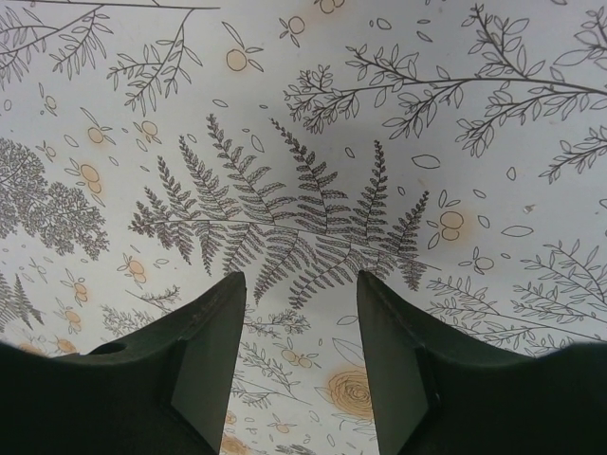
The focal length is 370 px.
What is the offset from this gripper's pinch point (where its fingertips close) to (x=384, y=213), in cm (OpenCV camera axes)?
(3.5, -2.7, 0.8)

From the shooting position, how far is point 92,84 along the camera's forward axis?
16.9 centimetres

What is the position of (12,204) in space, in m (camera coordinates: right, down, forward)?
(-0.181, -0.017, 0.229)

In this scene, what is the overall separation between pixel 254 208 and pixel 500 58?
113 mm

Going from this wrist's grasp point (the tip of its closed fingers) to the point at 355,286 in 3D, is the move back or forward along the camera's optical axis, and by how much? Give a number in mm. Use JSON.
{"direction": "forward", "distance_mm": 32}

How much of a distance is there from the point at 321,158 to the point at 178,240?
9.5 cm

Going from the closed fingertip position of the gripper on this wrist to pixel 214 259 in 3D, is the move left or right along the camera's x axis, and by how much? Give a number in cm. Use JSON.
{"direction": "left", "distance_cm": 4.6}

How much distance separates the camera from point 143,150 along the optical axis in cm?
17.9

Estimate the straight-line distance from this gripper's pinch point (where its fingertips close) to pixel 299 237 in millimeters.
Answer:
32

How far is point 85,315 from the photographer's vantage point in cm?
26.5

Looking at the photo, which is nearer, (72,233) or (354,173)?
(354,173)

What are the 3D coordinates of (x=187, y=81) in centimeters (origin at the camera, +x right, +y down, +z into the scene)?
(-4.9, -6.3, 15.5)

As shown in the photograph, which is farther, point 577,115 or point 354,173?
point 354,173

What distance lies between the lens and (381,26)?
0.124 metres

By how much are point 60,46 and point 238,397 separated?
22.8 centimetres

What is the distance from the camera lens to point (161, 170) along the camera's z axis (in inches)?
7.13

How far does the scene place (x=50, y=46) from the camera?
0.545ft

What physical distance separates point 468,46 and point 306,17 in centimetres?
5.5

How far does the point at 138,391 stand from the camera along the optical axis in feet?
0.181

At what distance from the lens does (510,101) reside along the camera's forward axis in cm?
12.4

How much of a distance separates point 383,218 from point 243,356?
0.134 m

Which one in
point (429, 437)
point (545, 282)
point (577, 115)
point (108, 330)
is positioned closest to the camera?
point (429, 437)

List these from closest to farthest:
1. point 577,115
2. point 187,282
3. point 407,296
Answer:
1. point 577,115
2. point 407,296
3. point 187,282

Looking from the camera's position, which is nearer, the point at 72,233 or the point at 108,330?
the point at 72,233

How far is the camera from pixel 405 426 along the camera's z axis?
0.078 metres

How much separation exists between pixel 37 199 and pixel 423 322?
23.2cm

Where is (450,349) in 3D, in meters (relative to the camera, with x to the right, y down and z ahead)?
(0.029, 0.023, 0.073)
